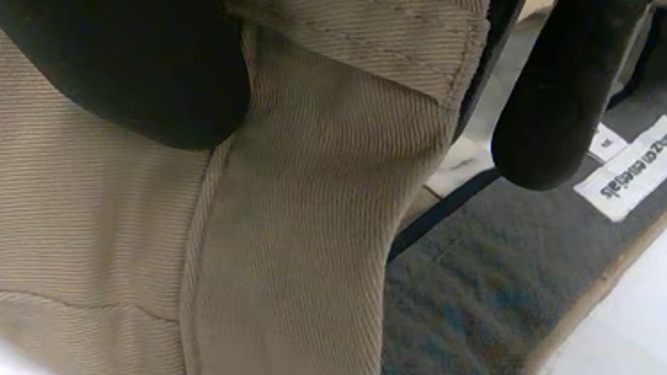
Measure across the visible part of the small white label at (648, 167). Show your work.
True span ≈ 1.6 cm
Edges: (628, 146), (661, 181)
Apparent span = sqrt((661 - 628)^2 + (181 - 146)^2) = 48 px
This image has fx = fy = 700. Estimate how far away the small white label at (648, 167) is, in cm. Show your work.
Distance = focal length * true span / apparent span = 700 * 1.6 / 48 = 23.3 cm
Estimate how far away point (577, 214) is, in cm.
21.3
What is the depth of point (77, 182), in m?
0.117
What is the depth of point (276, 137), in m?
0.106
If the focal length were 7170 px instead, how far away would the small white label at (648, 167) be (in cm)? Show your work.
Distance = focal length * true span / apparent span = 7170 * 1.6 / 48 = 239.0 cm
